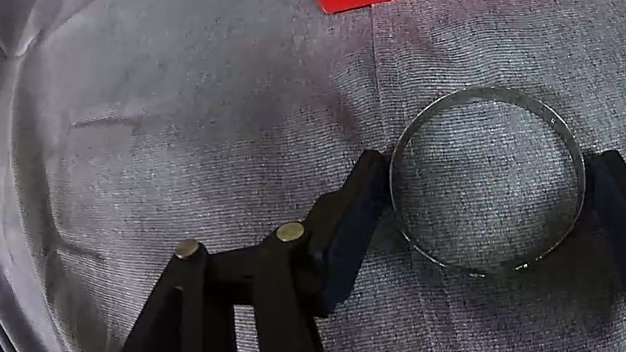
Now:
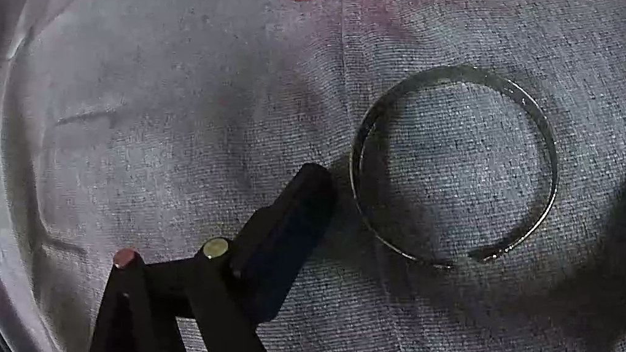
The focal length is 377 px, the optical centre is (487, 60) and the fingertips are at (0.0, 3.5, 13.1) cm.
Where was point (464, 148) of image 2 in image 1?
[496, 164]
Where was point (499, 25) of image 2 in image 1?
[527, 46]
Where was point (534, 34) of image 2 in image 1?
[561, 55]
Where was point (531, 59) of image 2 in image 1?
[558, 80]
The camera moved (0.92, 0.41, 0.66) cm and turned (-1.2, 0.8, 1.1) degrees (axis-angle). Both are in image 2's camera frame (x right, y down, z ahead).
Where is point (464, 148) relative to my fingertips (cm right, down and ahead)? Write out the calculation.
In image 1: (496, 164)
Lens distortion: small
With the camera's turn undone = (496, 164) rotated by (1.2, -0.8, -1.1) degrees = (493, 155)
Disparity in x = 493 - 464 = 29 px
Pixels from centre = 493 - 487 = 6 px
Depth = (focal length * move right - pixels from centre * move ahead) / disparity = (377 * 0.92 - 6 * 0.66) / 29 = (346.84 - 3.96) / 29 = 342.88 / 29 = 11.8 cm
Right of the camera = (x - centre x) * depth / focal length = (464 - 487) * 11.8 / 377 = -0.7 cm
Down from the camera = (y - centre y) * depth / focal length = (148 - 60) * 11.8 / 377 = 2.8 cm
From the fingertips = (right, down, depth) - fingertips = (-0.7, 2.8, 11.8) - (0.0, 3.5, 13.1) = (-0.7, -0.7, -1.3) cm
Between the fingers? yes
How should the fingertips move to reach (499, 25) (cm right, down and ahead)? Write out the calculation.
In image 1: (527, 46)
Lens distortion: small
With the camera's turn undone = (527, 46) rotated by (1.2, -0.8, -1.1) degrees = (521, 37)
Disparity in x = 521 - 499 = 22 px
Pixels from centre = 521 - 487 = 34 px
Depth = (focal length * move right - pixels from centre * move ahead) / disparity = (377 * 0.92 - 34 * 0.66) / 22 = (346.84 - 22.44) / 22 = 324.4 / 22 = 14.7 cm
Right of the camera = (x - centre x) * depth / focal length = (499 - 487) * 14.7 / 377 = 0.5 cm
Down from the camera = (y - centre y) * depth / focal length = (25 - 60) * 14.7 / 377 = -1.4 cm
From the fingertips = (right, down, depth) - fingertips = (0.5, -1.4, 14.7) - (0.0, 3.5, 13.1) = (0.5, -4.9, 1.6) cm
Between the fingers? no
